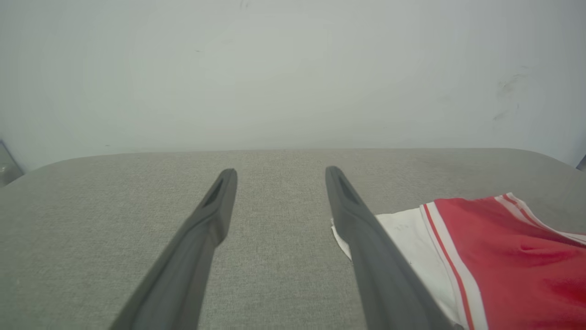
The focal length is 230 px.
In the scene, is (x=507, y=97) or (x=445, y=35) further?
(x=507, y=97)

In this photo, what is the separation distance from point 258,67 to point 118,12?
30.2cm

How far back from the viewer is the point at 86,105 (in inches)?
20.36

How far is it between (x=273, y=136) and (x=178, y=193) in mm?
341

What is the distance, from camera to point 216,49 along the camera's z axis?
1.615 feet

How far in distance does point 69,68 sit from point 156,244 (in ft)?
1.713

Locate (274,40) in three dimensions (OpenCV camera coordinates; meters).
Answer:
(-0.039, -0.262, 0.496)

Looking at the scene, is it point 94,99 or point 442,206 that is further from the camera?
point 94,99

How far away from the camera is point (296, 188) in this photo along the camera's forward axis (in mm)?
316

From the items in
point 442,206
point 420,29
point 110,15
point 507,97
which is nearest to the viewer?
point 442,206

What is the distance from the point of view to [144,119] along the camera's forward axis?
550 millimetres

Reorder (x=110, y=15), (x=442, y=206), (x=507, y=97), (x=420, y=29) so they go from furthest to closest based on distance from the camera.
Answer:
(x=507, y=97) → (x=420, y=29) → (x=110, y=15) → (x=442, y=206)

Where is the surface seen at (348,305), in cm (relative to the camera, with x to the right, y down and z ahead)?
(4.7, 12.4, 18.4)

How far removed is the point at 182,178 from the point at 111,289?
0.554ft

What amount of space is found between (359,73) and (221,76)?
0.334 meters

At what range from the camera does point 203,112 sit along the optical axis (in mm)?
556

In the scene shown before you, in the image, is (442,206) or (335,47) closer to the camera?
(442,206)

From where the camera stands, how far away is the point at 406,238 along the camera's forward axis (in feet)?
0.793

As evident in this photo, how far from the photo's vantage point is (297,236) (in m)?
0.242

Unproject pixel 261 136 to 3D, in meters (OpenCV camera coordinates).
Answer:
(-0.081, -0.058, 0.604)

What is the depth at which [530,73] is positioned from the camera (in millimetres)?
600

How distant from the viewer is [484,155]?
1.492 feet

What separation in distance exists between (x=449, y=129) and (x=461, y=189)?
42.0 centimetres
